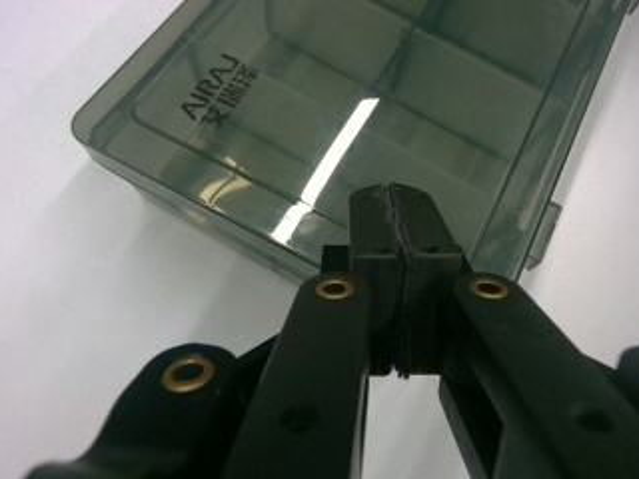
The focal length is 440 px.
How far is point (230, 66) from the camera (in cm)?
14.8
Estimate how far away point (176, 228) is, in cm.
16.7
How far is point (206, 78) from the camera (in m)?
0.144
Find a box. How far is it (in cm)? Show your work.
Position in the image: (332, 110)
Edge pixels: (78, 140), (572, 140)
Apparent size = 572 - 78 = 494 px
Physical size: about 15.8 cm
Distance from the camera = focal length * physical size / apparent size = 440 * 15.8 / 494 = 14.1 cm
